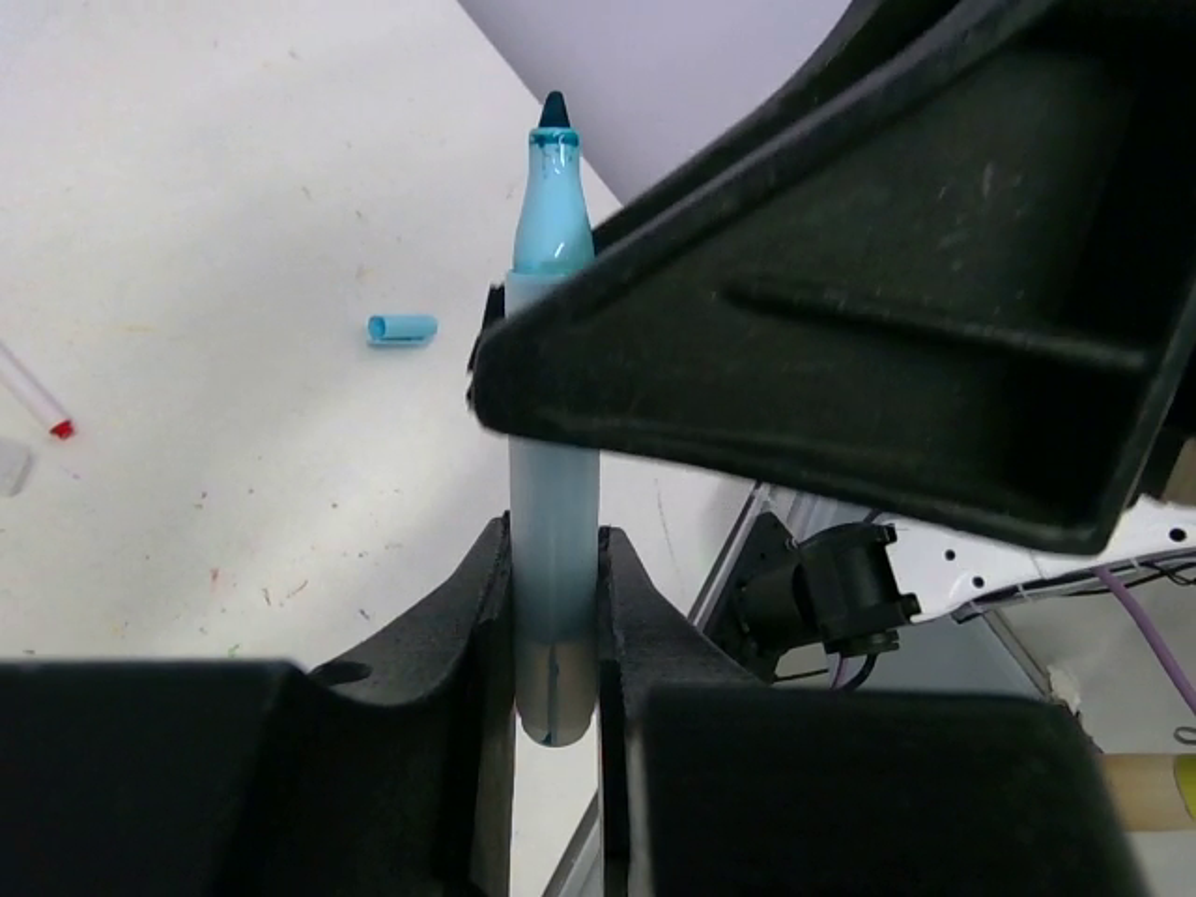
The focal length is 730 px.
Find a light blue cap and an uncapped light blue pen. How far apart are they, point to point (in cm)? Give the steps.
Light blue cap: at (402, 329), depth ~ 46.4 cm
Uncapped light blue pen: at (555, 468), depth ~ 10.6 cm
Difference across the image ~ 14.2 cm
Depth difference = 46.4 - 10.6 = 35.8 cm
Distance = sqrt(difference across the image**2 + depth difference**2) = sqrt(14.2**2 + 35.8**2) = 38.5 cm
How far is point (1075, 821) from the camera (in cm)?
3.1
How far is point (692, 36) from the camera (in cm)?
62.2
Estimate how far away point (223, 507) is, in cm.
37.4
